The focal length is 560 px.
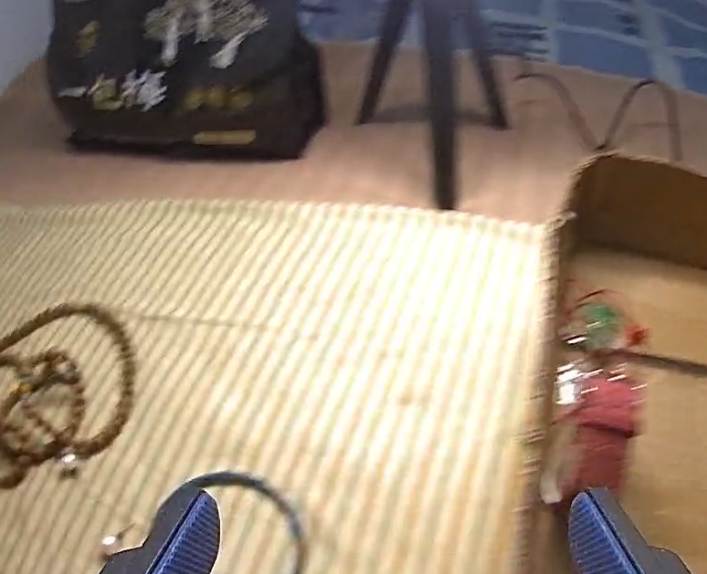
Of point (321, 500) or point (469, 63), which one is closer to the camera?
point (321, 500)

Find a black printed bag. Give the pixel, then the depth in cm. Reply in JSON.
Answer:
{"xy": [183, 58], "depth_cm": 37.9}

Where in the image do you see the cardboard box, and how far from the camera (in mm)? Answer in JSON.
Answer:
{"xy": [699, 204], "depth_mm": 268}

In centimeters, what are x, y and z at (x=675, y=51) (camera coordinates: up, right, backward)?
(30.2, 38.5, -56.6)

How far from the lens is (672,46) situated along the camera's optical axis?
575 mm

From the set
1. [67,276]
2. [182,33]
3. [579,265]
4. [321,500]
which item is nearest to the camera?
[321,500]

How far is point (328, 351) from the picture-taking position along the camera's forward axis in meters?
0.28

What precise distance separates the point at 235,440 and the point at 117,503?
0.07m

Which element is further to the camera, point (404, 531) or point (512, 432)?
point (512, 432)

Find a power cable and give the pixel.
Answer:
(619, 119)

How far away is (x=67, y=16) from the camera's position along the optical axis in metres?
0.39

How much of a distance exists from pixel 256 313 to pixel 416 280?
8.8cm

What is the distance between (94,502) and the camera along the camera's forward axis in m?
0.23

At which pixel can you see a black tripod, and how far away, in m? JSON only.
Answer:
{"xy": [438, 31], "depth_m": 0.313}

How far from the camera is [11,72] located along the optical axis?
0.58m

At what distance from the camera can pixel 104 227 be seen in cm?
36.7

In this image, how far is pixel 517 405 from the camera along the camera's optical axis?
247mm

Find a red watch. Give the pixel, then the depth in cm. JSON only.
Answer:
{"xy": [603, 423], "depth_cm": 17.1}

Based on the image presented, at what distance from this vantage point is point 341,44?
556 mm

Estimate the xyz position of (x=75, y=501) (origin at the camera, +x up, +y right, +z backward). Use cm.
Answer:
(-9.8, -13.5, -23.1)

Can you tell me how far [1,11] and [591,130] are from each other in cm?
67.4

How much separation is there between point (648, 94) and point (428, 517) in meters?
0.44

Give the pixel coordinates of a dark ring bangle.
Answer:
(260, 551)
